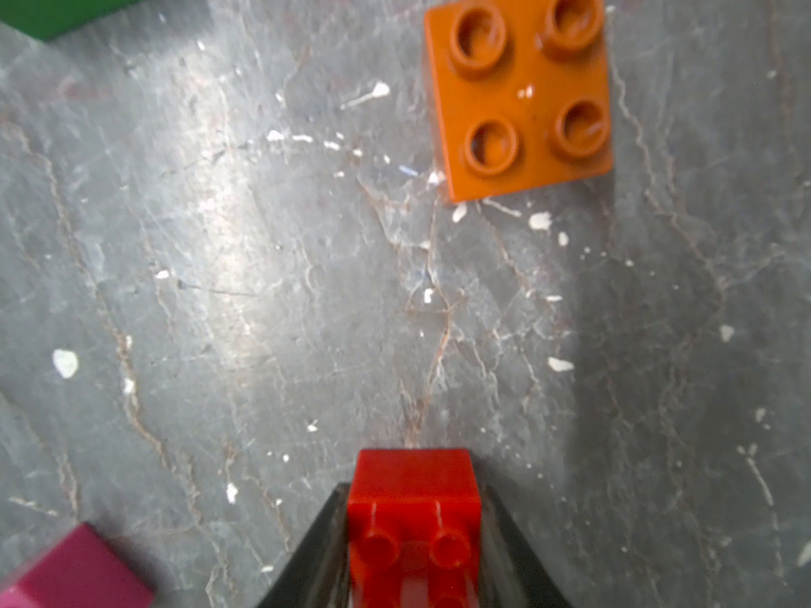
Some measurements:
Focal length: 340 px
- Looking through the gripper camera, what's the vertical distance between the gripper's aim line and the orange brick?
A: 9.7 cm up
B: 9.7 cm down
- A
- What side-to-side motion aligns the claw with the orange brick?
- 1.8 cm to the right
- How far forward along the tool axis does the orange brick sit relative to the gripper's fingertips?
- 1.2 cm
